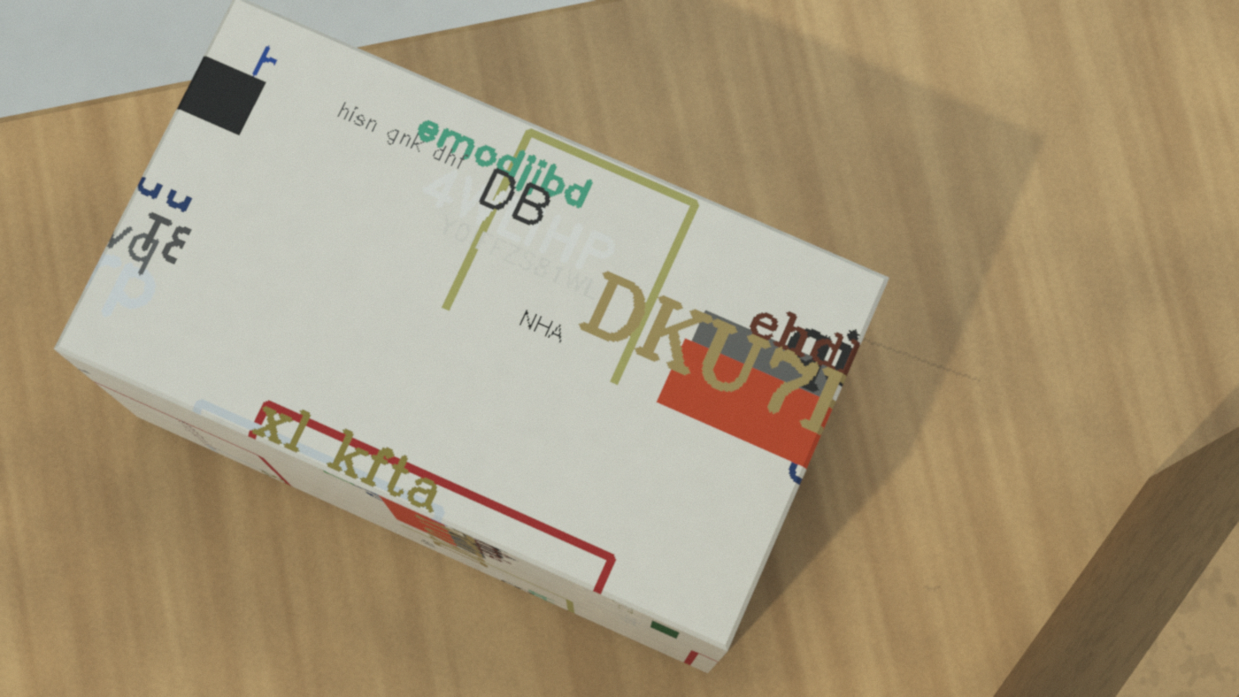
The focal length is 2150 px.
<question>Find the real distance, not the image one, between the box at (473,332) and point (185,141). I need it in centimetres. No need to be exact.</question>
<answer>6 cm</answer>
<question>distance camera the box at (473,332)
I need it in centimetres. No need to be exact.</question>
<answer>37 cm</answer>
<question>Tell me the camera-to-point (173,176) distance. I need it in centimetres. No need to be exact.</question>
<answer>38 cm</answer>
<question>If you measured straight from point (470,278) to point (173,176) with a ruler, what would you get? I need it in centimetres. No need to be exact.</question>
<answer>6 cm</answer>
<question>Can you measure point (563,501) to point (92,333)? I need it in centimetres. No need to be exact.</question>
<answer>9 cm</answer>
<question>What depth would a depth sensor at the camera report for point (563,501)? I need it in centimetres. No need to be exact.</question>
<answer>37 cm</answer>
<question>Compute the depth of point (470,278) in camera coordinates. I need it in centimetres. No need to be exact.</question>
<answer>37 cm</answer>
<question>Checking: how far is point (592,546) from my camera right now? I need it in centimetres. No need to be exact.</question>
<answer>36 cm</answer>
